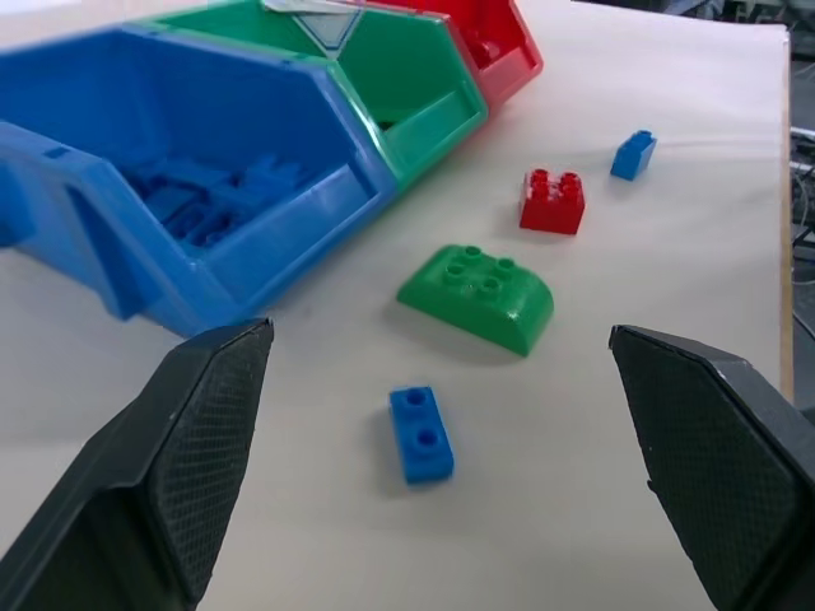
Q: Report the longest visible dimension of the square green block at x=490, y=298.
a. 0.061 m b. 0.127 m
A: a. 0.061 m
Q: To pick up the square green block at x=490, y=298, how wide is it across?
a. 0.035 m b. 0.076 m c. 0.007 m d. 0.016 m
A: a. 0.035 m
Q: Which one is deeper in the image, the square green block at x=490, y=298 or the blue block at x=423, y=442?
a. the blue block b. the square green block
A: b. the square green block
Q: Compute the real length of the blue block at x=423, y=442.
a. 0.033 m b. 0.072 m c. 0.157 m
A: a. 0.033 m
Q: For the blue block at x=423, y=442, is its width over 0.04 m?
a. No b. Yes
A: a. No
